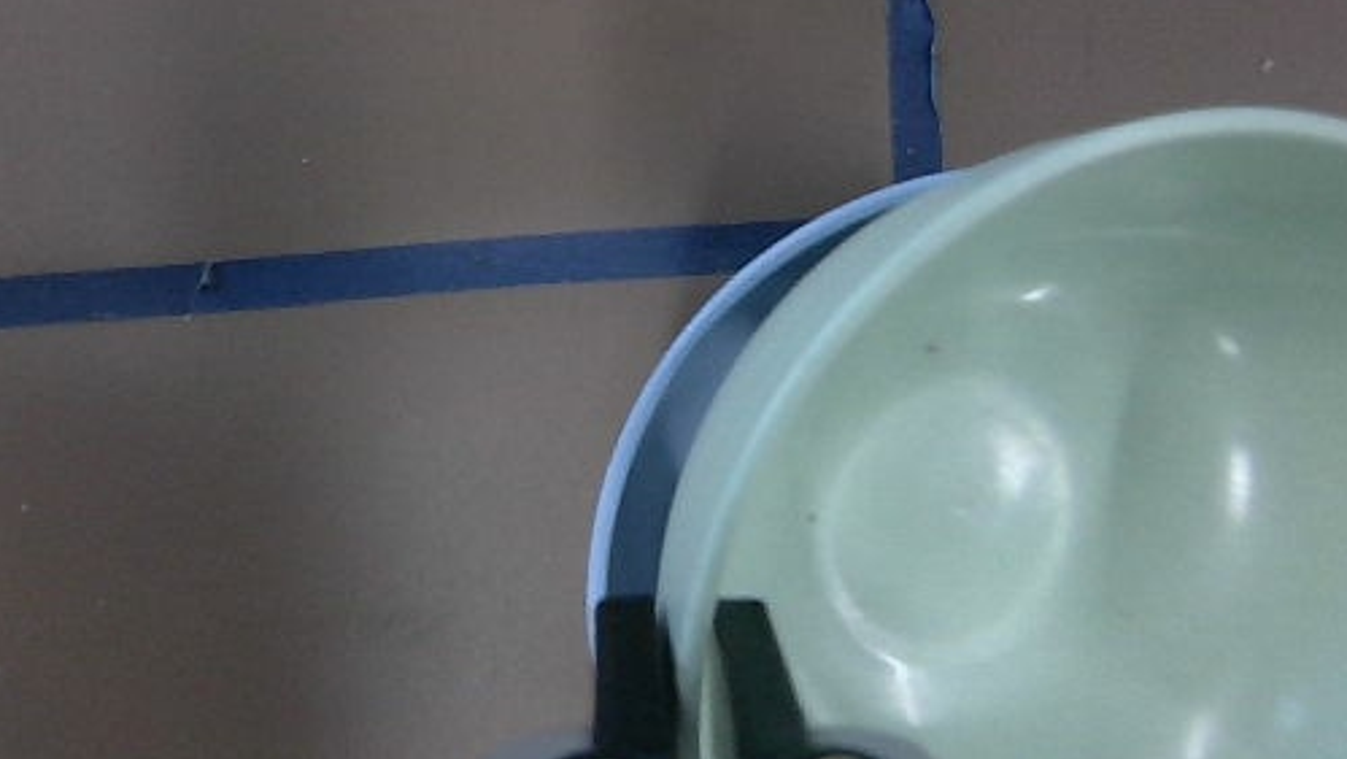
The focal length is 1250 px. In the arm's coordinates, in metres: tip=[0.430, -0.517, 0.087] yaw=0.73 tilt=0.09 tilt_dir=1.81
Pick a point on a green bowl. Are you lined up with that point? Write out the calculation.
Green bowl: pixel (1073, 468)
Spot straight below the gripper: (633, 505)
Offset right in the picture ≈ 0.062 m
Offset up in the picture ≈ 0.020 m
Picture right, in the arm's axes = (cos(yaw), sin(yaw)) = (cos(0.73), sin(0.73)) = (0.745, 0.667)
Picture up, in the arm's axes = (-sin(yaw), cos(yaw)) = (-0.667, 0.745)
Move = offset right * picture right + offset up * picture up = 0.062 * (0.745, 0.667) + 0.020 * (-0.667, 0.745) = (0.033, 0.056) m
Goal = tip + move = (0.430, -0.517) + (0.033, 0.056) = (0.463, -0.461) m
Distance to move = sqrt(0.033^2 + 0.056^2) = 0.065 m
Lined up (within 0.02 m)? 0.065 >= 0.02, so no
